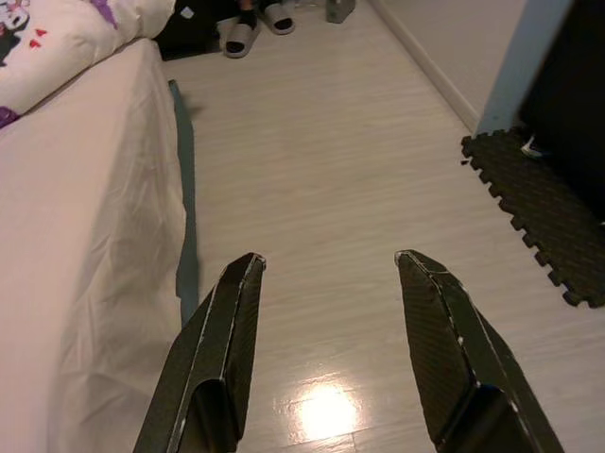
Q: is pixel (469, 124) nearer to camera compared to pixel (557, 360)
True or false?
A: false
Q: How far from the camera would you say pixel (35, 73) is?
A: 82.1 cm
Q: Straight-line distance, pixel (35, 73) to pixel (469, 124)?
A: 113.3 cm
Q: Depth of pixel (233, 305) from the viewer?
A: 8.3 cm
